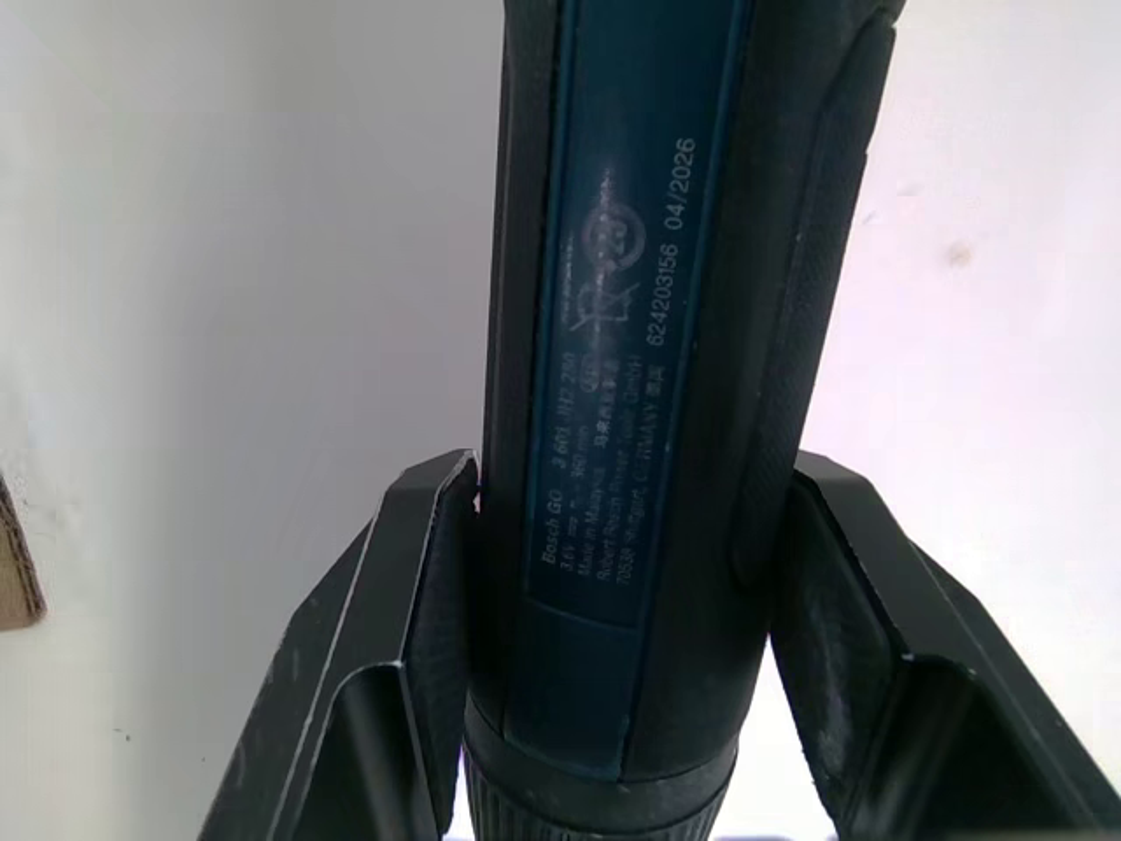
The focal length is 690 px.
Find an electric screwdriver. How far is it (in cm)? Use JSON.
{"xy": [683, 139], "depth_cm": 5.9}
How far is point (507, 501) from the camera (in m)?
0.075
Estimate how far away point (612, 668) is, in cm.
7.4
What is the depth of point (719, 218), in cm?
6.0
